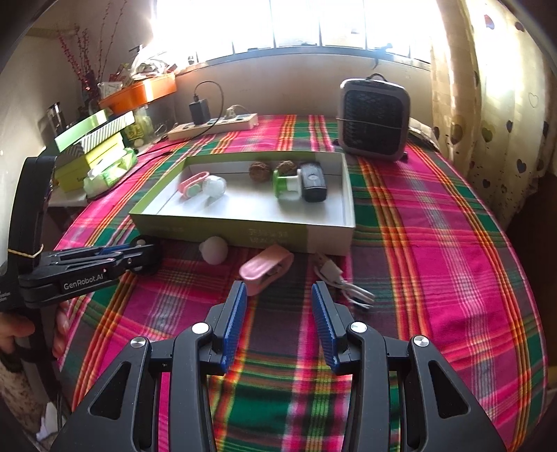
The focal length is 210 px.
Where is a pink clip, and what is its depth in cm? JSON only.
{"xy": [273, 261], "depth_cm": 16.2}
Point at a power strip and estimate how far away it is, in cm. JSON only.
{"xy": [242, 121], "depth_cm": 45.8}
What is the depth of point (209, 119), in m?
0.513
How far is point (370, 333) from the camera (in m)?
0.073
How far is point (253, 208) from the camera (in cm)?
24.1
